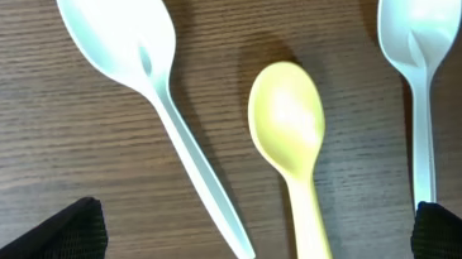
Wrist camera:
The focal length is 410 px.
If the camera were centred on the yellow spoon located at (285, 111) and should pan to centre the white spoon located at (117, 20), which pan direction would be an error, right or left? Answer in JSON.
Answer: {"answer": "right"}
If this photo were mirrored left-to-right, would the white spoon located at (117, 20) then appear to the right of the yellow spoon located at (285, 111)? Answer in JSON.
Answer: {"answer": "yes"}
